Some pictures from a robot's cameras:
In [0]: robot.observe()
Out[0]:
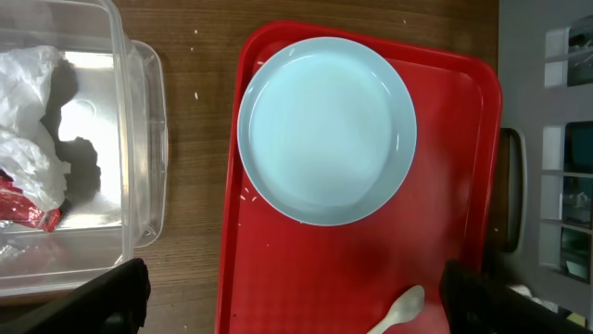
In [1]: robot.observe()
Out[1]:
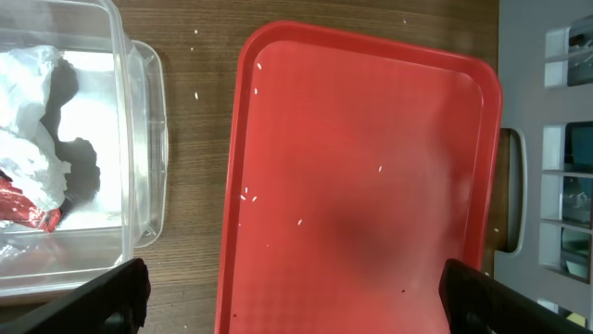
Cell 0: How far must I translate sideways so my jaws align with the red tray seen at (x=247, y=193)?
Left: 4.9cm
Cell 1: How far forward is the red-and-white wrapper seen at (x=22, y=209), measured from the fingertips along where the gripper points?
13.7cm
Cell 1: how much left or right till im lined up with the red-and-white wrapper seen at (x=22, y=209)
Left: 22.9cm
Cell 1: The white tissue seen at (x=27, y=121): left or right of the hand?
Left
